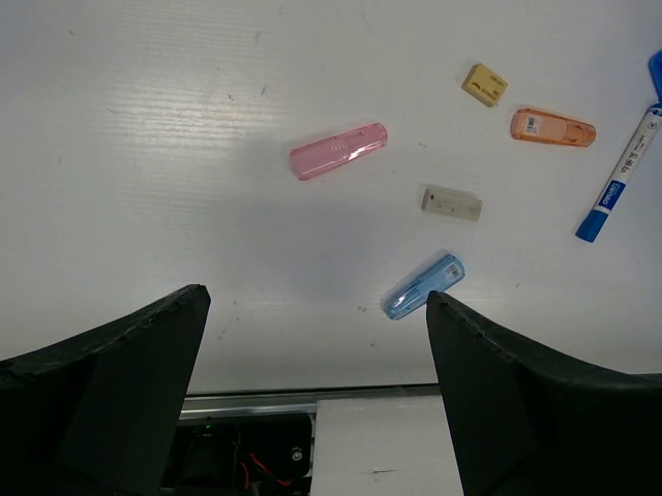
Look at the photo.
### What's the grasp width for the tan block located at (485, 85) in millimeters? Reply in plain English.
Roughly 24mm.

### Next: the tan block located at (485, 85) or the white-blue pen, which is closer to the camera? Reply in plain English.
The tan block is closer to the camera.

### The table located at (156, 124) or the grey block located at (452, 203), farther from camera? Reply in plain English.
The grey block, I'd say.

### Find the true width of the grey block located at (452, 203). In millimeters, please. Reply in plain English.
I'd say 23mm.

